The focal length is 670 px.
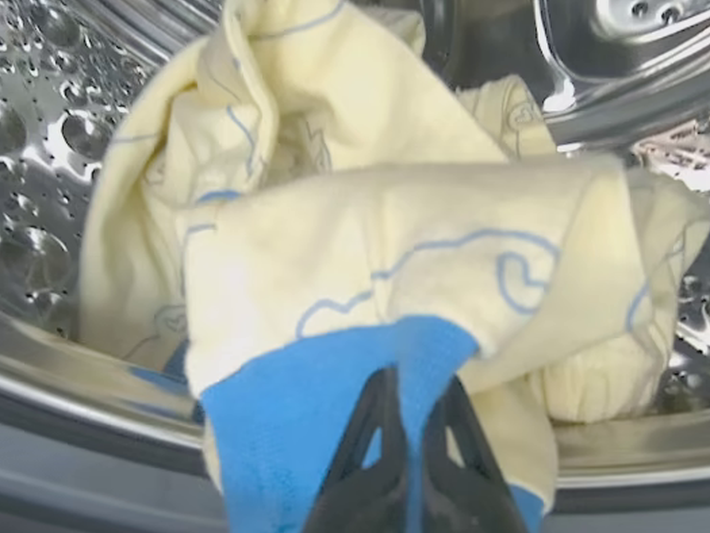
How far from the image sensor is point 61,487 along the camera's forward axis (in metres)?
0.135

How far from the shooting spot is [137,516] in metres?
0.136

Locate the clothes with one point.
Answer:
(375, 237)

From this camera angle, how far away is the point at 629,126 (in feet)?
1.254

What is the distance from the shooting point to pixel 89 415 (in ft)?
0.466

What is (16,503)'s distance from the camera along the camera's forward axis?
0.131m

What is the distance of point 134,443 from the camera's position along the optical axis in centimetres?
14.2
